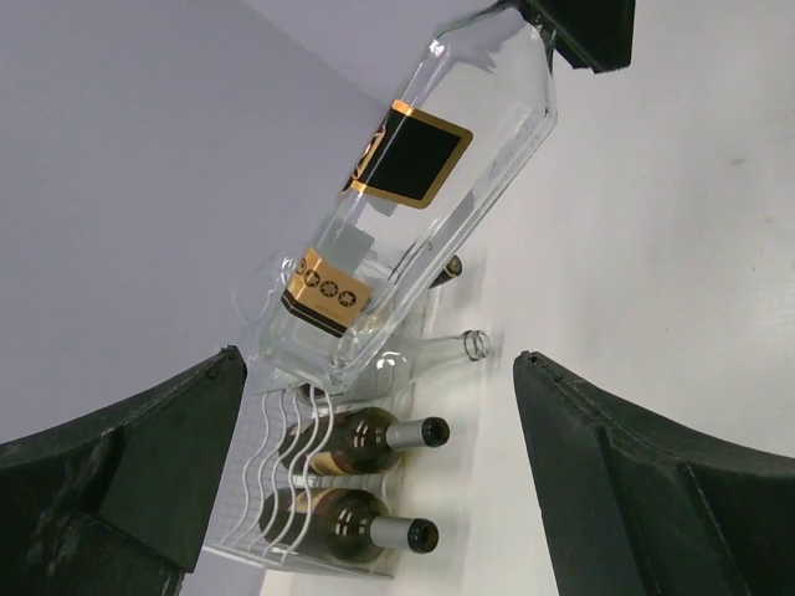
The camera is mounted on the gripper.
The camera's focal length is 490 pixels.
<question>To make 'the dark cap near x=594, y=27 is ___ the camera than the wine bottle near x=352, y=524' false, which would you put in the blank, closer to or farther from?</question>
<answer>Farther from.</answer>
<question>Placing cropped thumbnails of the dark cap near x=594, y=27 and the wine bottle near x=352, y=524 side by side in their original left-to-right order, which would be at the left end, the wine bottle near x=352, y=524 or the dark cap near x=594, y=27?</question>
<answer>The wine bottle.</answer>
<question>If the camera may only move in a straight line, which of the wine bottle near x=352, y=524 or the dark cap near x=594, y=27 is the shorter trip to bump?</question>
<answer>The dark cap.</answer>
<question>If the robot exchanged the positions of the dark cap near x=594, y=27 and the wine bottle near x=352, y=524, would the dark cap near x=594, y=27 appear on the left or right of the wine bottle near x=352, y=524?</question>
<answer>Left.</answer>
